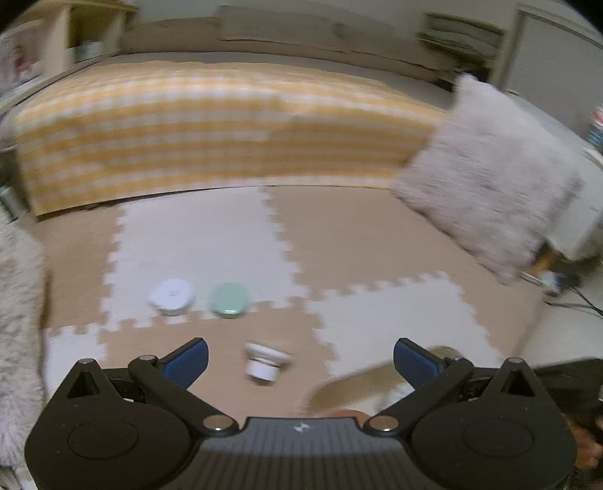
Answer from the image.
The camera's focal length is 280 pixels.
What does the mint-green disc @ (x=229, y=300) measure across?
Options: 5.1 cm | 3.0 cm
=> 5.1 cm
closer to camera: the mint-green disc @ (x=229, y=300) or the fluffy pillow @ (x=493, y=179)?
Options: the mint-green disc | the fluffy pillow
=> the mint-green disc
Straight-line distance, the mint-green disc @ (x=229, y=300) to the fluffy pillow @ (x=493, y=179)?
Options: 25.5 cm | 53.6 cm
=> 53.6 cm
